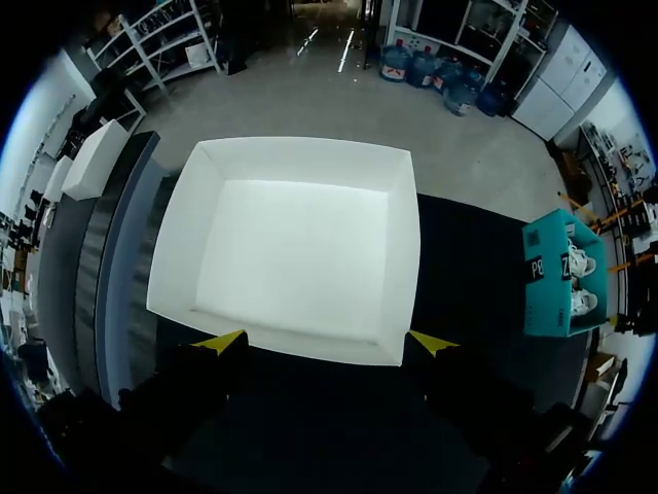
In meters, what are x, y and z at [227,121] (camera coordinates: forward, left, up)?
(1.523, 0.878, 1.150)

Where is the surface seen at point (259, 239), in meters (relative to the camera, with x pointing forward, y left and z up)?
(0.411, 0.132, 0.025)

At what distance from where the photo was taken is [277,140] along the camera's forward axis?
31.2cm

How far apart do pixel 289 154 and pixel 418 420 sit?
577mm

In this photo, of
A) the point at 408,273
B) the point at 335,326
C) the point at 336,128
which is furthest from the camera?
the point at 336,128

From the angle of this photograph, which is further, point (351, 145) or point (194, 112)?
point (194, 112)

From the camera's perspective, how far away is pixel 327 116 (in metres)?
1.484

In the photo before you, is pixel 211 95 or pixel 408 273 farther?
pixel 211 95

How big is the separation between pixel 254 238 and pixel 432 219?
14.55 inches

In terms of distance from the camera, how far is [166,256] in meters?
0.287

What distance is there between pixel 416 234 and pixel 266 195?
31.1cm

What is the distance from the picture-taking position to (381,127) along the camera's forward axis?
1452 millimetres

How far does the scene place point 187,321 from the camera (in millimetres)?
263

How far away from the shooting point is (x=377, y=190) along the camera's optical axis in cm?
42.7

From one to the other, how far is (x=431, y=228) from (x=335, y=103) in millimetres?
1646

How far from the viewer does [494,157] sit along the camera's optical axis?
1.403 m

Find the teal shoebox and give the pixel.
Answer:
(545, 272)

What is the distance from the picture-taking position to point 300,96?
156.6 centimetres
